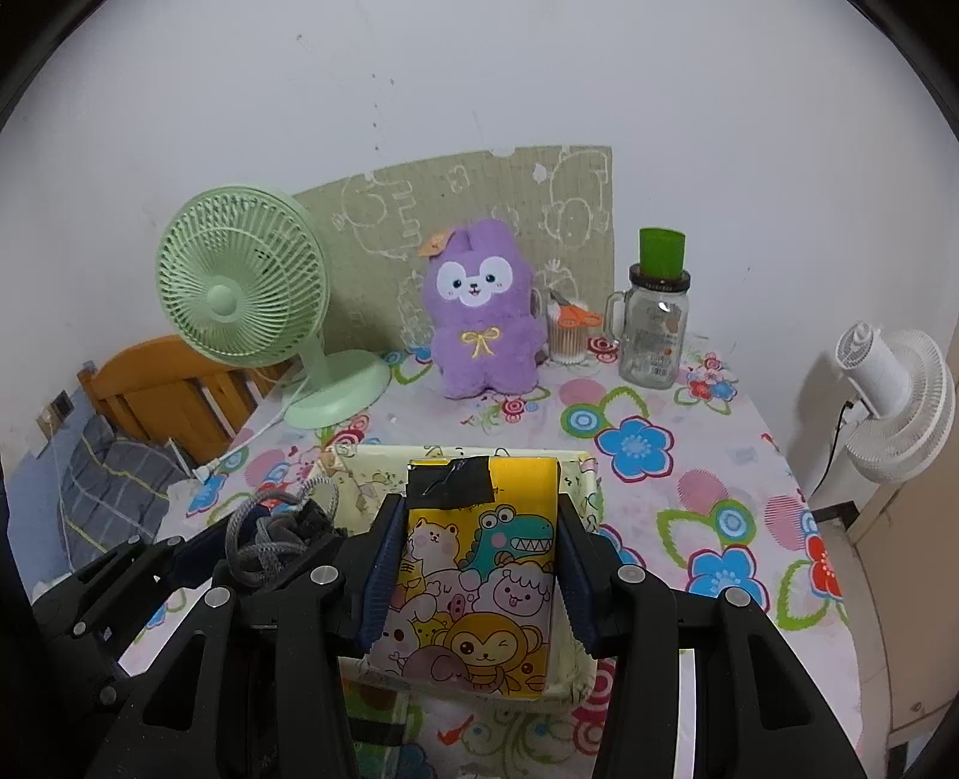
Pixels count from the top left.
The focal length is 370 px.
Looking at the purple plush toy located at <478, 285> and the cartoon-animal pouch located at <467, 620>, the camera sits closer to the cartoon-animal pouch.
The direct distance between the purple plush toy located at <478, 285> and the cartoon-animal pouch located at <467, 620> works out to 37.8 cm.
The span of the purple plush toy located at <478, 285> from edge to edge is 11.8 cm.
